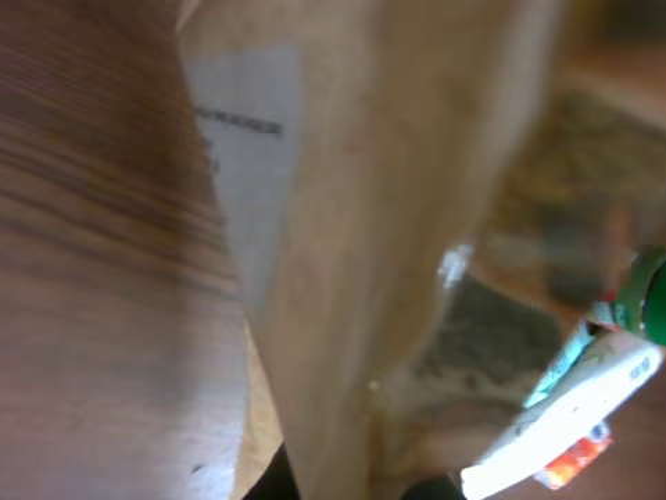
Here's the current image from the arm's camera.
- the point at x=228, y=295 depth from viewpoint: 8.5 inches
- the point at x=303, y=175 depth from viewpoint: 7.7 inches
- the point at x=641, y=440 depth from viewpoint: 18.5 inches
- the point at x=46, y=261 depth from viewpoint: 7.0 inches
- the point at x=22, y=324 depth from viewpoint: 7.0 inches
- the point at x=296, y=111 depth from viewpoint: 7.6 inches
